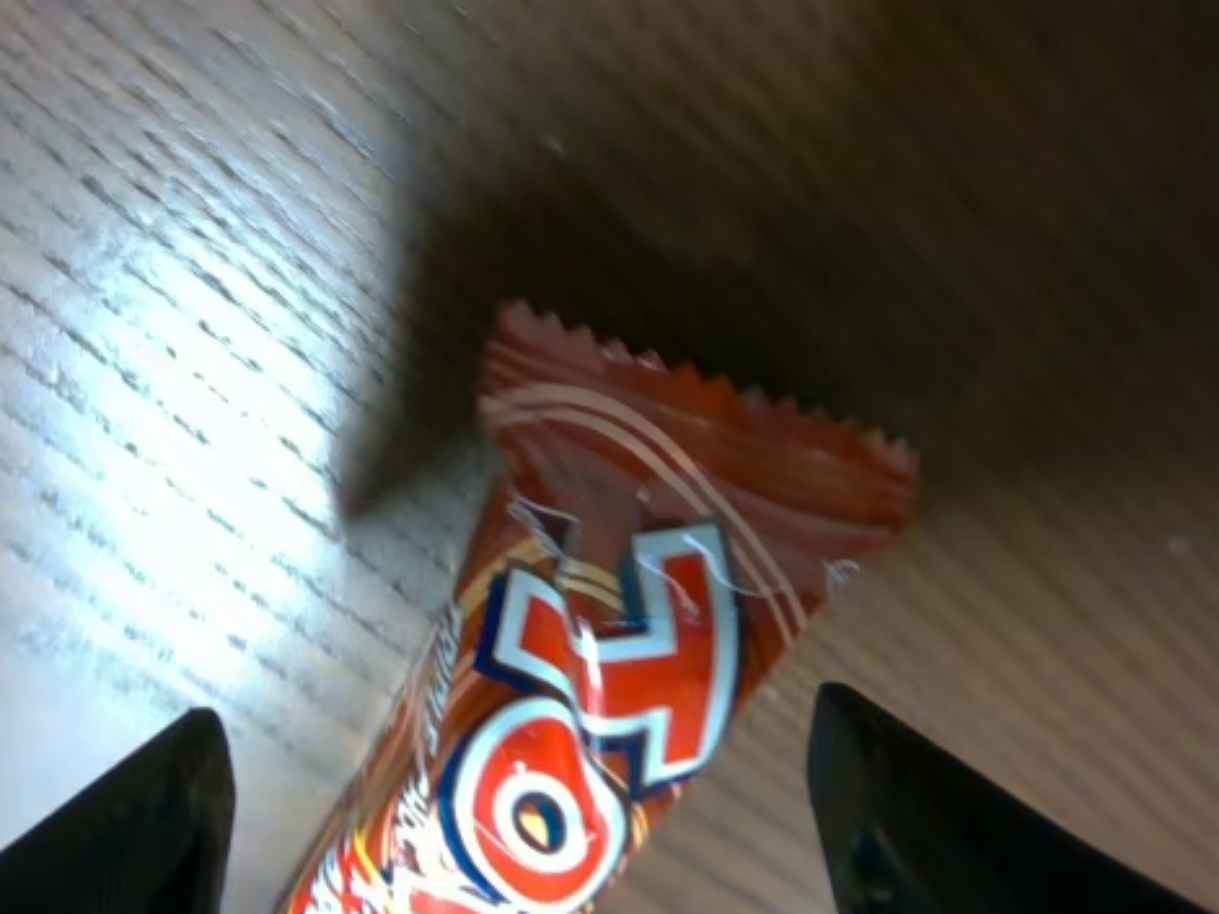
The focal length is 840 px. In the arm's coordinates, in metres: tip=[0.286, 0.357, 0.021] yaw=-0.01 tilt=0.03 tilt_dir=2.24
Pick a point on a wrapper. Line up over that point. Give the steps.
Wrapper: pixel (694, 503)
Going straight down, the gripper lands at: (498, 744)
Error right in the picture ≈ 0.022 m
Error up in the picture ≈ 0.029 m
Picture right, in the arm's axes = (cos(yaw), sin(yaw)) = (cos(-0.01), sin(-0.01)) = (1.000, -0.010)
Picture up, in the arm's axes = (-sin(yaw), cos(yaw)) = (0.010, 1.000)
Move = error right · picture right + error up · picture up = 0.022 · (1.000, -0.010) + 0.029 · (0.010, 1.000) = (0.022, 0.029) m
Target = tip + move = (0.286, 0.357) + (0.022, 0.029) = (0.308, 0.386) m
Length of the move = √(0.022² + 0.029²) = 0.036 m
Lined up before moving (within 0.02 m)? 0.036 ≥ 0.02, so no
